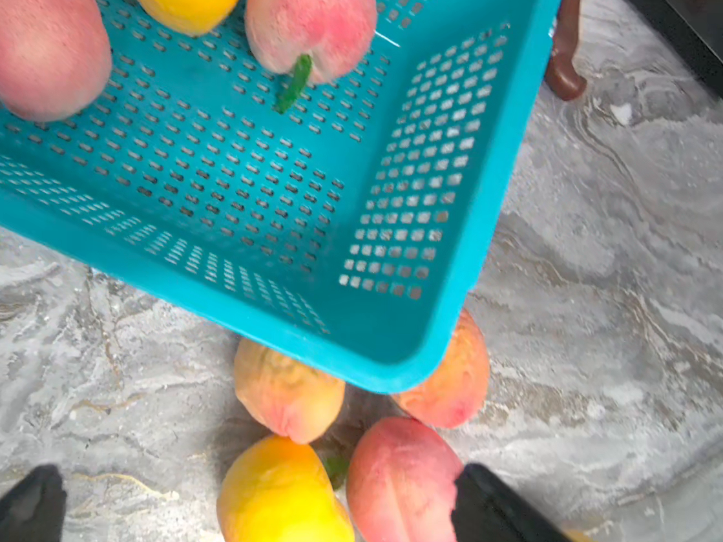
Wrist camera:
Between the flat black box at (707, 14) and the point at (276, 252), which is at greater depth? the flat black box at (707, 14)
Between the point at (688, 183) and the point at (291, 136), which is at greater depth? the point at (688, 183)
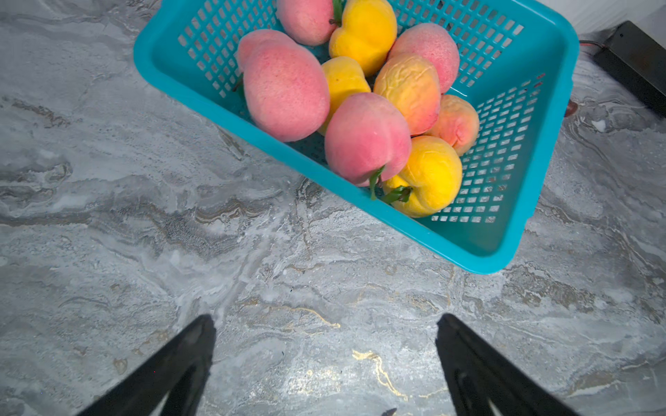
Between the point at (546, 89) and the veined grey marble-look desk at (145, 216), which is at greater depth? the veined grey marble-look desk at (145, 216)
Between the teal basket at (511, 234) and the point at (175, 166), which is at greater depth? the point at (175, 166)
